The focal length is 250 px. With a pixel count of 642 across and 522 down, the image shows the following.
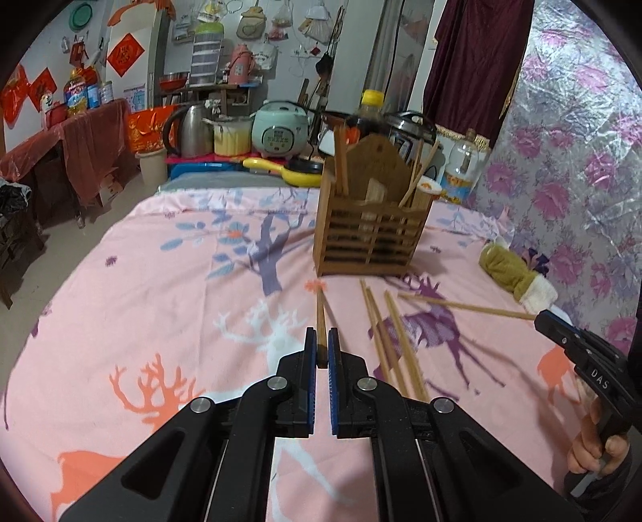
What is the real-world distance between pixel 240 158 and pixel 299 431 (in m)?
0.952

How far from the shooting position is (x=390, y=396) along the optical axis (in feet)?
0.221

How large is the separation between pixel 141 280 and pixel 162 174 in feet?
5.674

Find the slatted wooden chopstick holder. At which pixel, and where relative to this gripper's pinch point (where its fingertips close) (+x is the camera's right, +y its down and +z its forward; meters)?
[370,237], offset (0.066, -0.084, 0.197)

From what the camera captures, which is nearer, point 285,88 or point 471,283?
point 471,283

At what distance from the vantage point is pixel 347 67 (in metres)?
1.579

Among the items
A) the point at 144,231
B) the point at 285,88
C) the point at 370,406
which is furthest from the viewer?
the point at 285,88

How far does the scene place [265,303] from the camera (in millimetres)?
285

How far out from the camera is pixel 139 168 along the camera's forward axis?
5.245 feet

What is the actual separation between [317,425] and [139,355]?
7.42 inches

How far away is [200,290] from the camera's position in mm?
281

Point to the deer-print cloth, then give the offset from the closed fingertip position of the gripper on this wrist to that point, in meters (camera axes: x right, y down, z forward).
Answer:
[160,301], offset (-0.197, 0.000, 0.123)

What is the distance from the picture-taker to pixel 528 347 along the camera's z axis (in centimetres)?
27.9

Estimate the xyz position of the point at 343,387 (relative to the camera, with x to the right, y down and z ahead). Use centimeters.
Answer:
(0.7, 3.7, 7.5)

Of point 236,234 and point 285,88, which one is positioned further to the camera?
point 285,88

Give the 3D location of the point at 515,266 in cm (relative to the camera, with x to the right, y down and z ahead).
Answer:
(38.2, -1.3, 38.0)

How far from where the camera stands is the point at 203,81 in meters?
1.345

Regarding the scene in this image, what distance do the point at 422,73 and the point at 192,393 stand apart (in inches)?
59.89

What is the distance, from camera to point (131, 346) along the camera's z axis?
19.5cm
